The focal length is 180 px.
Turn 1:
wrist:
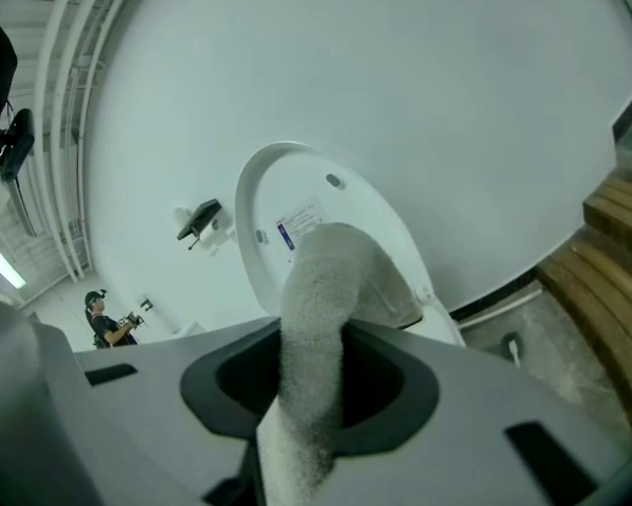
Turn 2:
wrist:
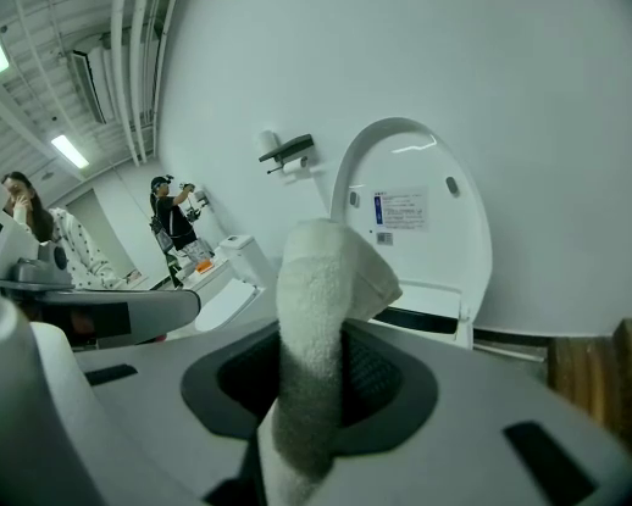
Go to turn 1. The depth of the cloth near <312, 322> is 8.8 centimeters.
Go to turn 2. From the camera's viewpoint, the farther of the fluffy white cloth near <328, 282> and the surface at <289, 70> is the surface at <289, 70>.
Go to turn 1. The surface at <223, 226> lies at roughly 76.1 centimeters from the camera.
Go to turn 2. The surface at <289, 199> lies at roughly 97.8 centimeters from the camera.
